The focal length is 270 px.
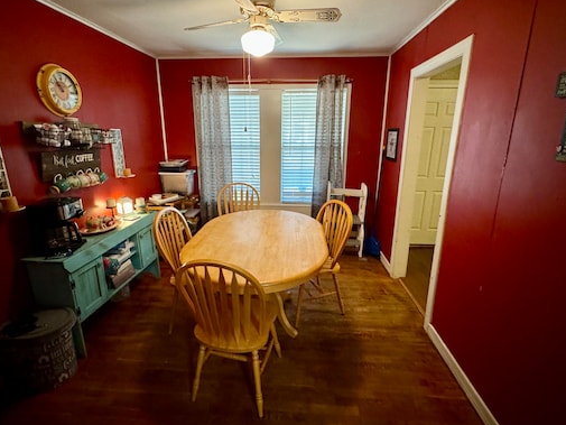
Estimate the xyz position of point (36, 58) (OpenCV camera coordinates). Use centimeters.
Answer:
(-172, -107, 181)

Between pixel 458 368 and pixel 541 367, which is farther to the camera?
pixel 458 368

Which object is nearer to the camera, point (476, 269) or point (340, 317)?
point (476, 269)

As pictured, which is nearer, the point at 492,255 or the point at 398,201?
the point at 492,255

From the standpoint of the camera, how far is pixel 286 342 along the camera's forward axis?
2050 millimetres

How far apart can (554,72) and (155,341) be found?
109 inches

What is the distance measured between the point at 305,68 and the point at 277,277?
111 inches

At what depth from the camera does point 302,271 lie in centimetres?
151

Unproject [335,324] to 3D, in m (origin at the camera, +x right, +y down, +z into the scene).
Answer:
(0.43, 0.91, 2.25)

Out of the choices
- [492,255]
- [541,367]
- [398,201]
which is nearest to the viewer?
[541,367]

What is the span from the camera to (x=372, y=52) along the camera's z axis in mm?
3132

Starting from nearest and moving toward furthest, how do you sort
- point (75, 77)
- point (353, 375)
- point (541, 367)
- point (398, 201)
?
point (541, 367) → point (353, 375) → point (75, 77) → point (398, 201)

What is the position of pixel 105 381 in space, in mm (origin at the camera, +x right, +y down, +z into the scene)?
(-1128, 1071, 1721)

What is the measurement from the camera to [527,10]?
4.13ft

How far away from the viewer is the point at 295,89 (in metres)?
3.35

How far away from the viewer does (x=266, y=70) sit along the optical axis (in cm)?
331

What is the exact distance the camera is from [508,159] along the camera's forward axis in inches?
54.2

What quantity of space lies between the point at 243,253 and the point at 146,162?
87.0 inches

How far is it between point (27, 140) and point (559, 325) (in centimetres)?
305

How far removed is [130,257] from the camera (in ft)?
7.93

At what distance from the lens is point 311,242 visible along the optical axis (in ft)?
6.21

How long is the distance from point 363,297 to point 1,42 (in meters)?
3.27

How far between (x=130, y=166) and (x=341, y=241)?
7.78 feet
